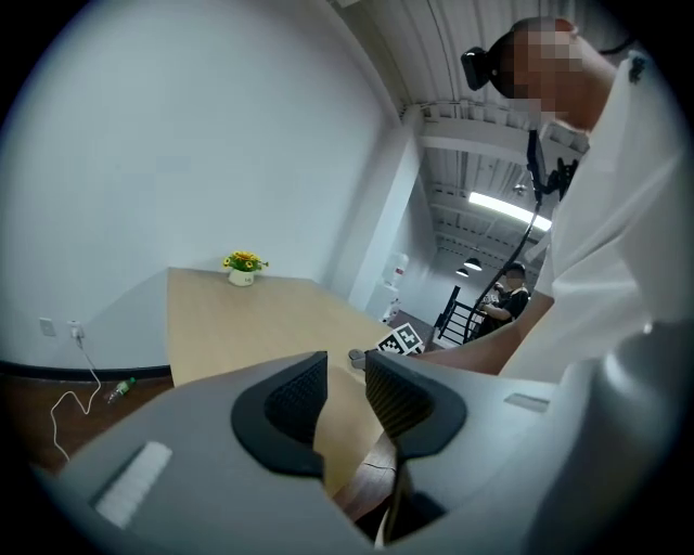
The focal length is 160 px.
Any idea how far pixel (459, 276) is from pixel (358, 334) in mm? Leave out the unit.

4798

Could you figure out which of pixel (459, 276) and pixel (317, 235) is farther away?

pixel (459, 276)

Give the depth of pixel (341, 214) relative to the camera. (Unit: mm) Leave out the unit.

1372

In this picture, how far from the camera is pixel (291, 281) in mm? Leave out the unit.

1143

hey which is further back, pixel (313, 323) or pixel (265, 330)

pixel (313, 323)

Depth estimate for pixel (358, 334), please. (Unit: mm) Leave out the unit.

767

